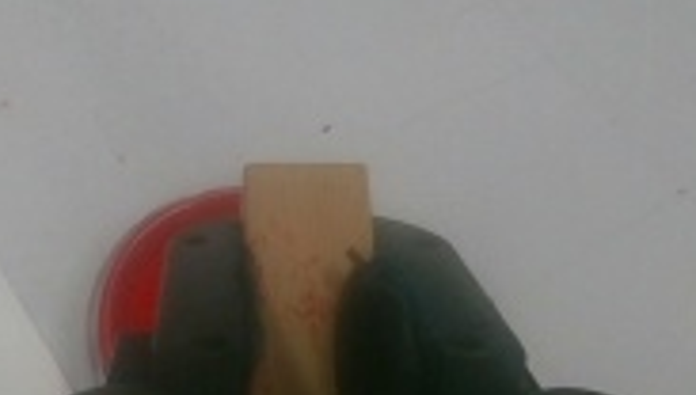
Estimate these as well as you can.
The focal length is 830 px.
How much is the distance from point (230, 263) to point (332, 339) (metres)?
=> 0.015
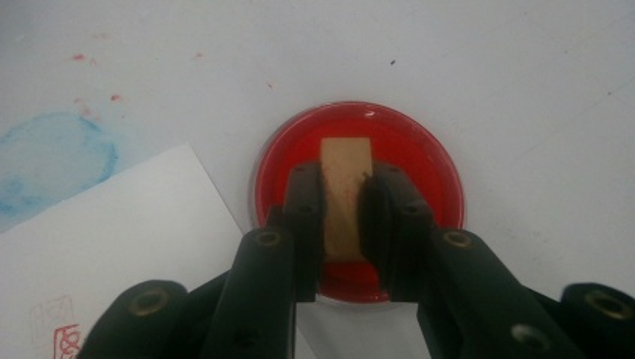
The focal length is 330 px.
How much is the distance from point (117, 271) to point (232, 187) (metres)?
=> 0.050
